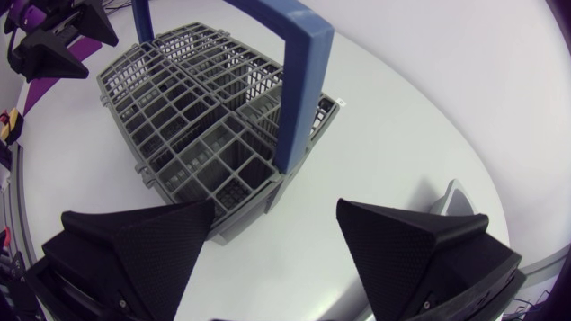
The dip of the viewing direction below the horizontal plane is 60°.
